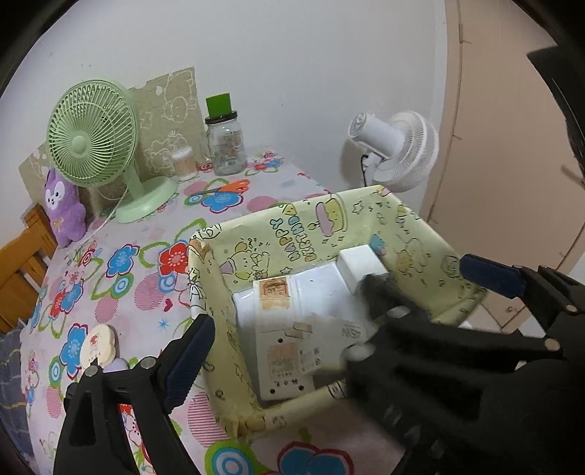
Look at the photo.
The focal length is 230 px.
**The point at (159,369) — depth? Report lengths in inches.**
2.6 in

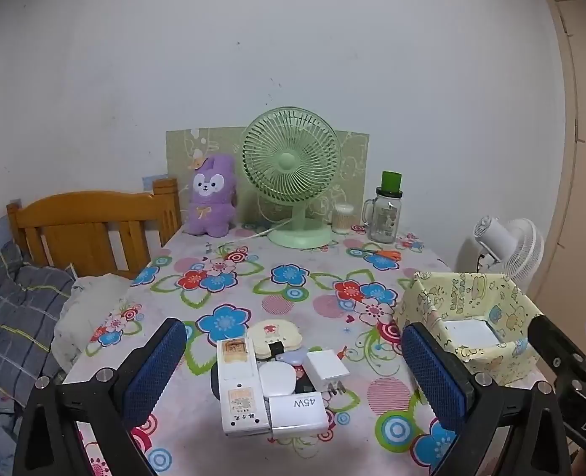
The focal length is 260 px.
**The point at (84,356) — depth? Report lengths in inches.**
10.1 in

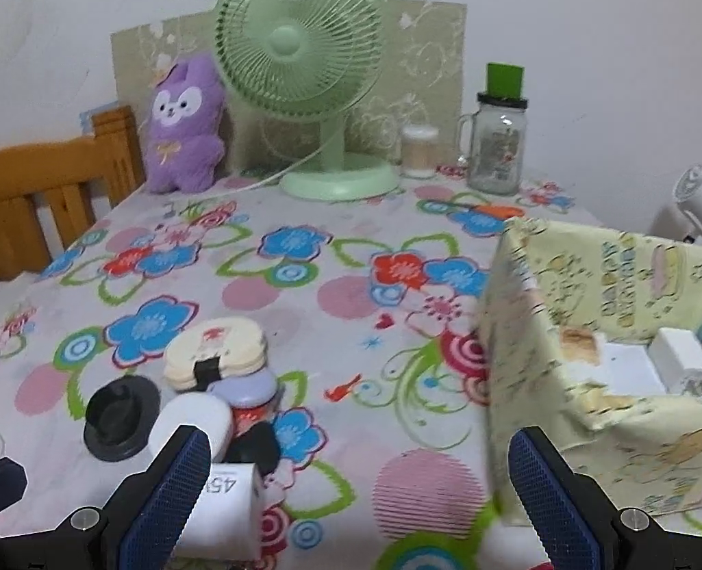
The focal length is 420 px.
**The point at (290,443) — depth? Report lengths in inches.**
8.9 in

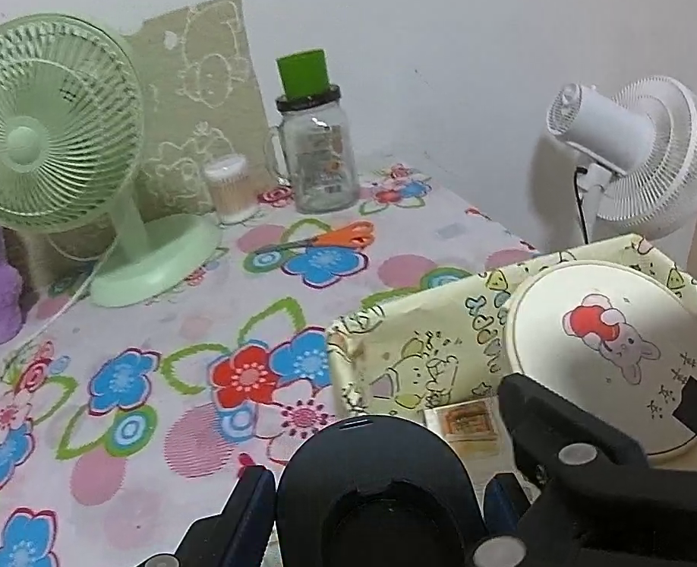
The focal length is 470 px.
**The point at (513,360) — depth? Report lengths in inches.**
4.8 in

